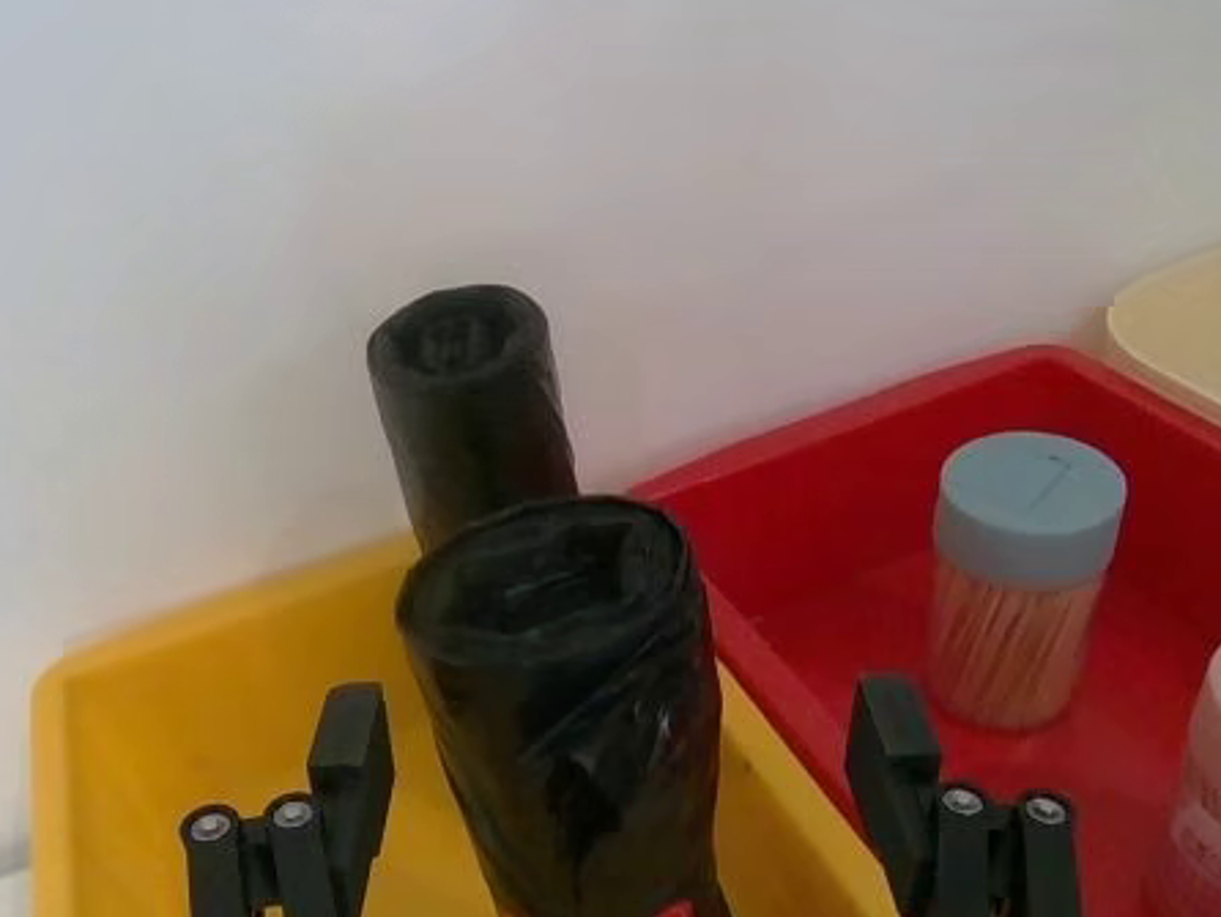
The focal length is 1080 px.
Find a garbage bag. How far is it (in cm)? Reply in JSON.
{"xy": [554, 628], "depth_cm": 15.7}
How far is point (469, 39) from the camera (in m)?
0.27
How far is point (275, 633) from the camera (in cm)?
33.3
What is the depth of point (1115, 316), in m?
0.40
